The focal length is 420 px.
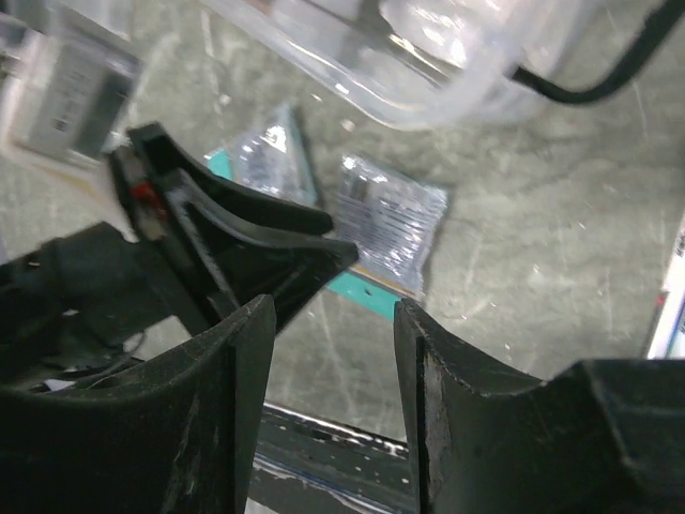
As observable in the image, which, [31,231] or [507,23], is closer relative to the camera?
[507,23]

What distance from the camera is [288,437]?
368 millimetres

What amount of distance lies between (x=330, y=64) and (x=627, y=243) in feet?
0.642

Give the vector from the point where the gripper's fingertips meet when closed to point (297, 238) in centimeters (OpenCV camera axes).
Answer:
(-2.5, -2.5, 7.0)

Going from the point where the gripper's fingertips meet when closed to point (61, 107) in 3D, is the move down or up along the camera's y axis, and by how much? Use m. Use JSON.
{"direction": "up", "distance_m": 0.063}

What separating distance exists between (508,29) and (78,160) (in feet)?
0.649

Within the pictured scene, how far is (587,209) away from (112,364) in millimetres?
246

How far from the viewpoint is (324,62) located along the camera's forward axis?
0.265m

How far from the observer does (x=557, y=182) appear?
0.211m

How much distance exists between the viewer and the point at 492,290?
24.2cm

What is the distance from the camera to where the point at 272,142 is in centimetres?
28.3

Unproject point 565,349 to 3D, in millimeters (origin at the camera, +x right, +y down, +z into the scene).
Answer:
(117, 52, 227)

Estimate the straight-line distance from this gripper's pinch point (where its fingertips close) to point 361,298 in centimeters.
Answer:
14.2

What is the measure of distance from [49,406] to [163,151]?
0.587ft

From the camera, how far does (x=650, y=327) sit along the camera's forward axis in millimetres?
203

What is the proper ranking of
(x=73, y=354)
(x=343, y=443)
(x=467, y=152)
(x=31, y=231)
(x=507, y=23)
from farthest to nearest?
1. (x=31, y=231)
2. (x=343, y=443)
3. (x=467, y=152)
4. (x=507, y=23)
5. (x=73, y=354)

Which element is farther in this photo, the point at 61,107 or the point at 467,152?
the point at 467,152

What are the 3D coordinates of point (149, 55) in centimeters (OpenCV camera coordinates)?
(-17.0, -16.8, 35.1)

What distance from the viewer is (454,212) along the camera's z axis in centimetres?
24.3

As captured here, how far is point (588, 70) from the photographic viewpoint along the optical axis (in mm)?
193

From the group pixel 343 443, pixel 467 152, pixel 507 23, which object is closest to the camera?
pixel 507 23

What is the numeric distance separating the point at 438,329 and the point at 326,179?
19.3 cm

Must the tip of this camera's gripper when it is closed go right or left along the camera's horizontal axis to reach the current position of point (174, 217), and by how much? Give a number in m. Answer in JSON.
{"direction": "left", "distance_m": 0.066}

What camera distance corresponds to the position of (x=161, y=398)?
0.061 metres

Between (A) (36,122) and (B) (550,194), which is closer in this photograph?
(A) (36,122)

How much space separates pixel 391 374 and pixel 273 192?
0.495 feet

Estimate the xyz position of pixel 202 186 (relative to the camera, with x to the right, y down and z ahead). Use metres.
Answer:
(-0.076, -0.035, 0.217)
